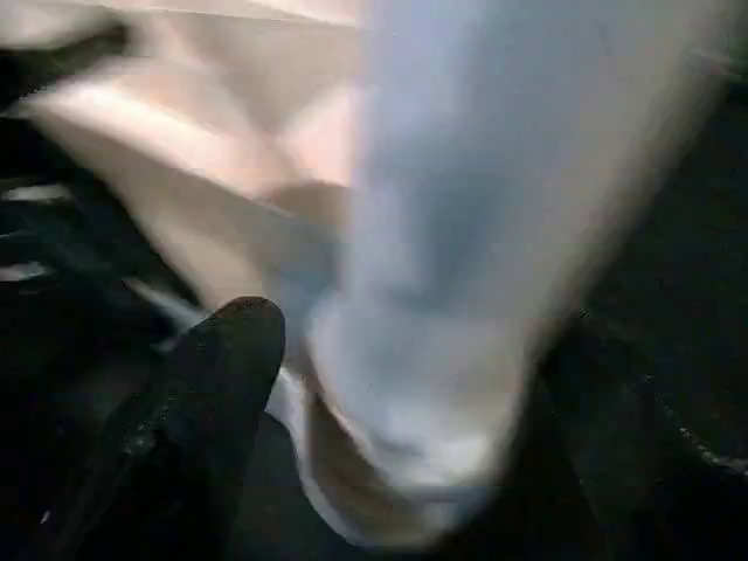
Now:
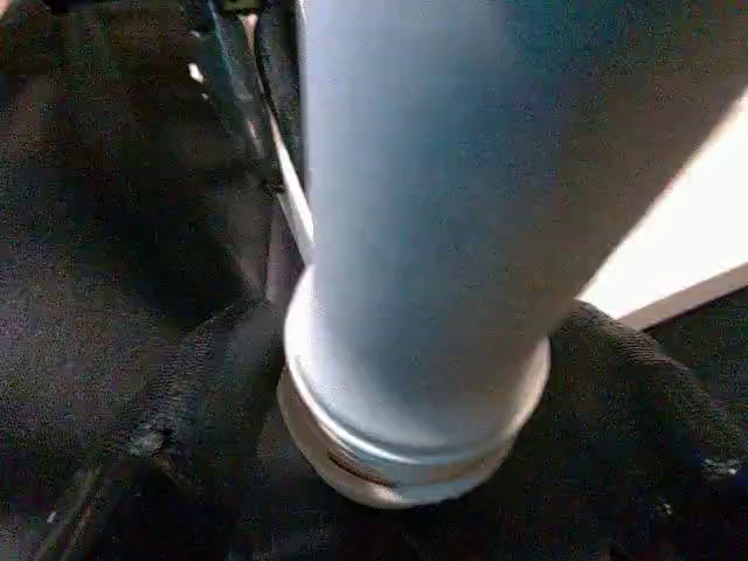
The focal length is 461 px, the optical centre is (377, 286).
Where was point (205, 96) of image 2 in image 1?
out of view
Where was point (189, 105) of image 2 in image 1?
out of view
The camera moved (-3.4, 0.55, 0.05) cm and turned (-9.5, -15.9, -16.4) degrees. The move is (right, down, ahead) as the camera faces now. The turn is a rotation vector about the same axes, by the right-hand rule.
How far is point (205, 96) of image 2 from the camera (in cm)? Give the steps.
Same point in image 1: out of view, so can't triangulate
Estimated depth: about 16.6 cm
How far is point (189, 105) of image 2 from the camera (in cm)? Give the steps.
Same point in image 1: out of view, so can't triangulate
Estimated depth: about 16.5 cm
